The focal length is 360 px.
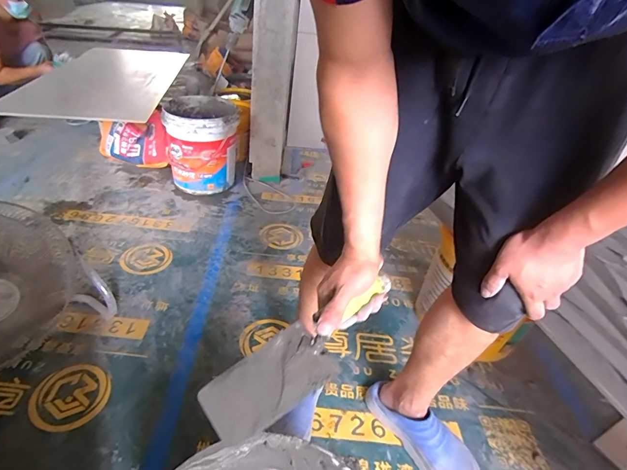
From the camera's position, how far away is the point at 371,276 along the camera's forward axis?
47.7 centimetres

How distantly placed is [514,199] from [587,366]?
32.1cm

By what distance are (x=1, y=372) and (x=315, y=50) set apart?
6.015 feet

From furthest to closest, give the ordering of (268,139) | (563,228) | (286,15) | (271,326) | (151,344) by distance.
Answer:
(268,139)
(286,15)
(271,326)
(151,344)
(563,228)

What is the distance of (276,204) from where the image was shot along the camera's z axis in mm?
1563

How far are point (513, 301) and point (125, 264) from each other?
1083 millimetres

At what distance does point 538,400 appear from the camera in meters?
0.975

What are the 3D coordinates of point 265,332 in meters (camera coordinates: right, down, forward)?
(-0.140, 0.274, 0.996)

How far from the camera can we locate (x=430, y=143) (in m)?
0.562

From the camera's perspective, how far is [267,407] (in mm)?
451

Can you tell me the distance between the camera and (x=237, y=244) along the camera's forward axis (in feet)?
4.261

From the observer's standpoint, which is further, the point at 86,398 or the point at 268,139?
the point at 268,139

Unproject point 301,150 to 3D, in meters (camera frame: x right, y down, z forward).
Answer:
(-0.076, -0.466, 1.979)

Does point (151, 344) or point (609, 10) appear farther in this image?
point (151, 344)

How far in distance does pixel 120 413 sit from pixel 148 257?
1.795 ft

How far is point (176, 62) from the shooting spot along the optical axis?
1983 mm

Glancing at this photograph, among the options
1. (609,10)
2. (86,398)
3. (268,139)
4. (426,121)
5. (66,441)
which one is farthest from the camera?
(268,139)

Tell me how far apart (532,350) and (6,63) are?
2.695m

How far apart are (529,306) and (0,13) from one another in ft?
8.787

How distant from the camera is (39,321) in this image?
34.98 inches

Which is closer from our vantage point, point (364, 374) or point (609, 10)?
point (609, 10)

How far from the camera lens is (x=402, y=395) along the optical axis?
0.794 meters

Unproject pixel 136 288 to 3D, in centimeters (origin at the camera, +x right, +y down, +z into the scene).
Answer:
(-55.5, 16.8, 105.6)
